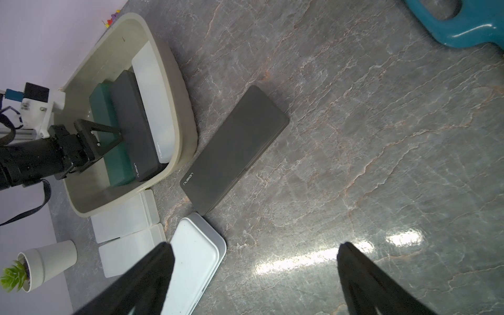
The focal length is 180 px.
1. Are my fingertips within 30 cm of the green case at (119, 171)? (Y/N)
N.
